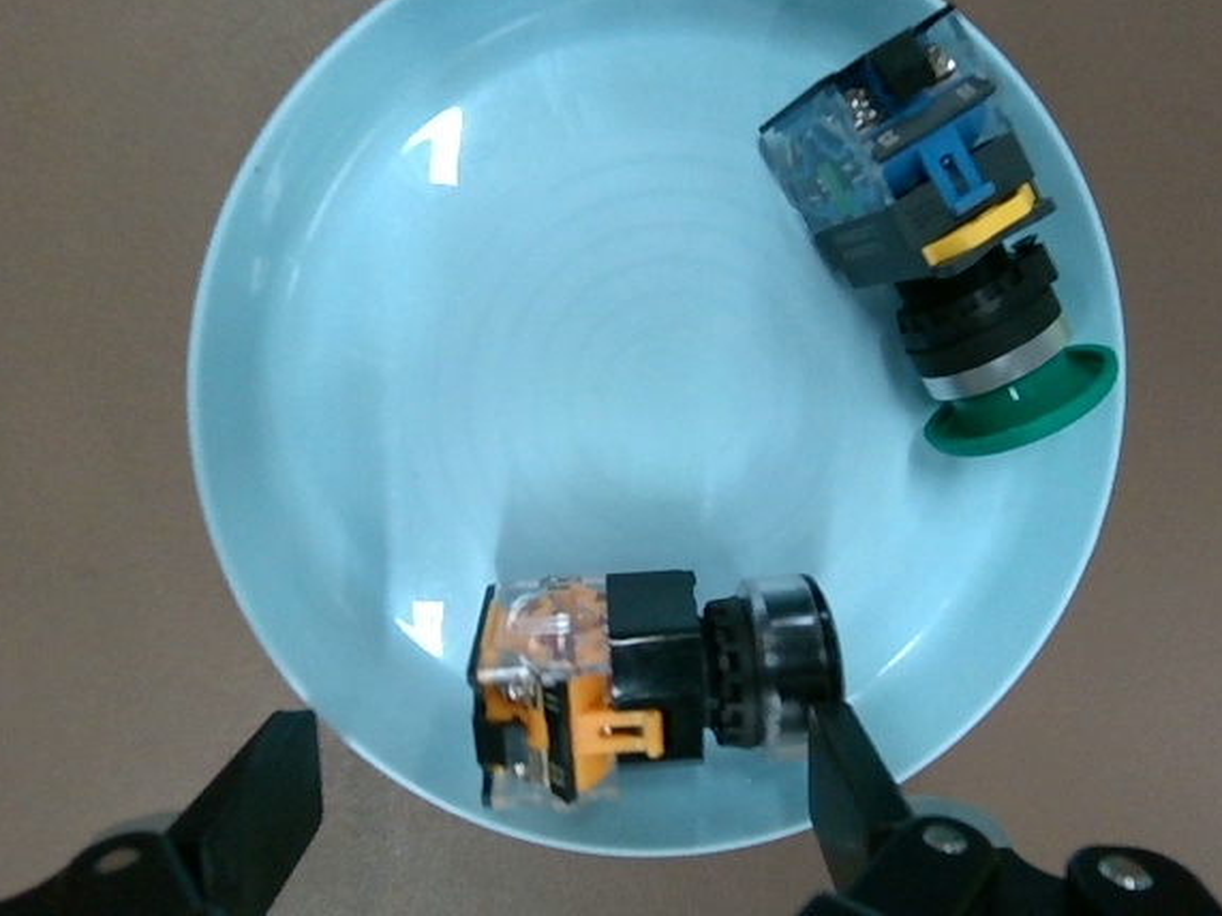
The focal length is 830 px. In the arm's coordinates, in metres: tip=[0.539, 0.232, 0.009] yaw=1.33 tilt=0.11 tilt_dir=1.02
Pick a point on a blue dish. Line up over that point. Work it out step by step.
Blue dish: pixel (636, 317)
Spot straight below the gripper: (569, 725)
Error right in the image ~ 0.017 m
Error up in the image ~ 0.079 m
Image right, in the arm's axes = (cos(yaw), sin(yaw)) = (cos(1.33), sin(1.33)) = (0.238, 0.971)
Image up, in the arm's axes = (-sin(yaw), cos(yaw)) = (-0.971, 0.238)
Move = error right * image right + error up * image up = 0.017 * (0.238, 0.971) + 0.079 * (-0.971, 0.238) = (-0.073, 0.035) m
New position = tip + move = (0.539, 0.232) + (-0.073, 0.035) = (0.466, 0.267) m
Length of the move = sqrt((-0.073)**2 + 0.035**2) = 0.081 m
Lined up to begin with (within 0.02 m)? 0.081 >= 0.02, so no
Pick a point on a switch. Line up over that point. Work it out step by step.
Switch: pixel (636, 688)
Spot straight below the gripper: (569, 725)
Error right in the image ~ 0.012 m
Error up in the image ~ 0.014 m
Image right, in the arm's axes = (cos(yaw), sin(yaw)) = (cos(1.33), sin(1.33)) = (0.238, 0.971)
Image up, in the arm's axes = (-sin(yaw), cos(yaw)) = (-0.971, 0.238)
Move = error right * image right + error up * image up = 0.012 * (0.238, 0.971) + 0.014 * (-0.971, 0.238) = (-0.011, 0.015) m
New position = tip + move = (0.539, 0.232) + (-0.011, 0.015) = (0.528, 0.247) m
Length of the move = sqrt((-0.011)**2 + 0.015**2) = 0.019 m
Lined up to begin with (within 0.02 m)? 0.019 < 0.02, so yes
